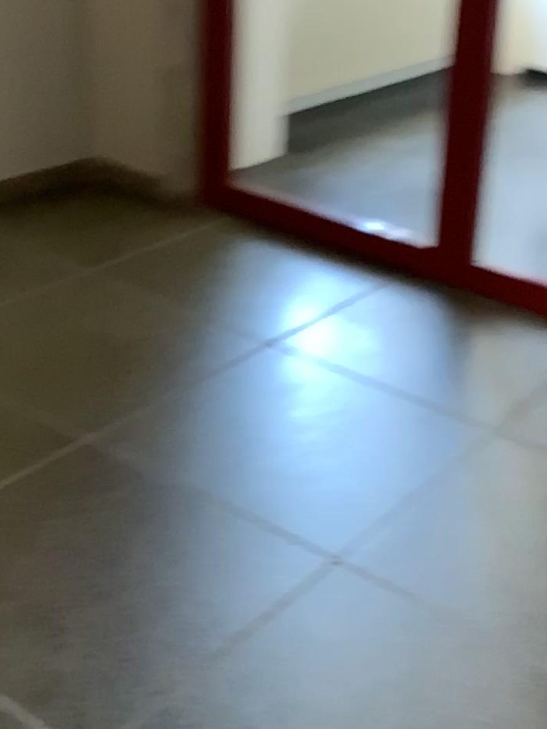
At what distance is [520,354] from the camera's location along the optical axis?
3.44 metres

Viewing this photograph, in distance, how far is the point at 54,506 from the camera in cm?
273

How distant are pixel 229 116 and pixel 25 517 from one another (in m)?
2.26

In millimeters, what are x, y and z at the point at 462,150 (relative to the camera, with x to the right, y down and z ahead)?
(554, -626, 3612)

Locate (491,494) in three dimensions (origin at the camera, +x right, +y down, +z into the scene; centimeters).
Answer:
(49, 29, 282)

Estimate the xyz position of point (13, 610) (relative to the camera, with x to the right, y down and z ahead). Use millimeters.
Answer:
(-475, 448, 2418)

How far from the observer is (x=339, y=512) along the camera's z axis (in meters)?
2.74

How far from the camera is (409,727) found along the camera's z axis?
2180 millimetres

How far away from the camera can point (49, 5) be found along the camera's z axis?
430 cm

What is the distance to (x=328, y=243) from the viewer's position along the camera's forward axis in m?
4.10

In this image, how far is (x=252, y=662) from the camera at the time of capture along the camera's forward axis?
231 centimetres

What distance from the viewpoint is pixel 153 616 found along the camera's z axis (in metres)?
2.41

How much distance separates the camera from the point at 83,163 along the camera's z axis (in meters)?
4.51
